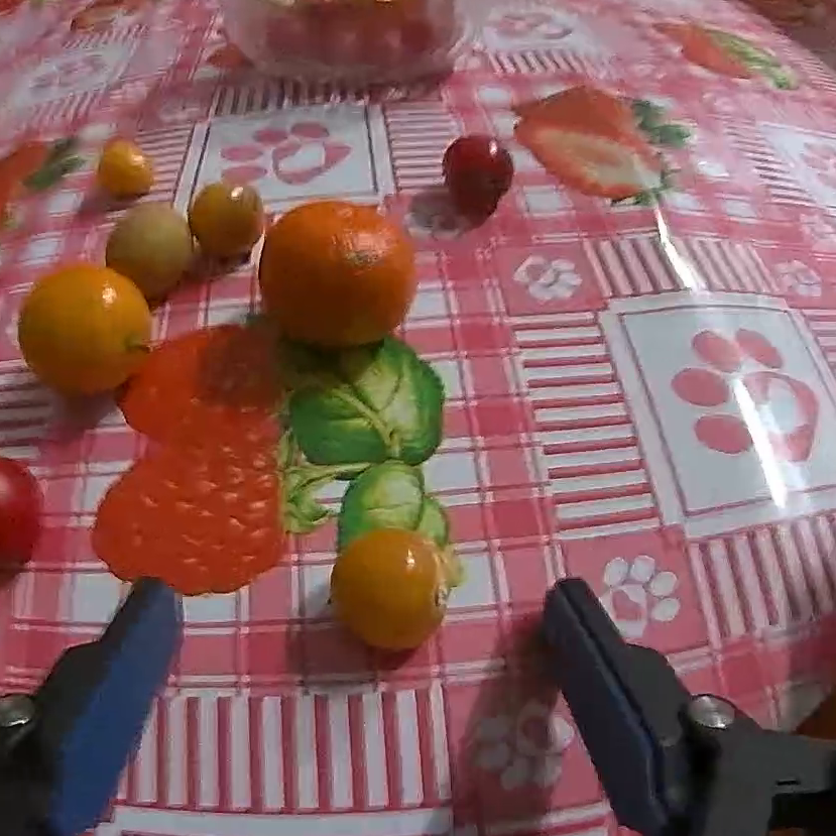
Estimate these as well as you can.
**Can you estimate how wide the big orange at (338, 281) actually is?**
about 3.8 cm

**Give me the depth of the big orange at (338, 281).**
about 14.1 cm

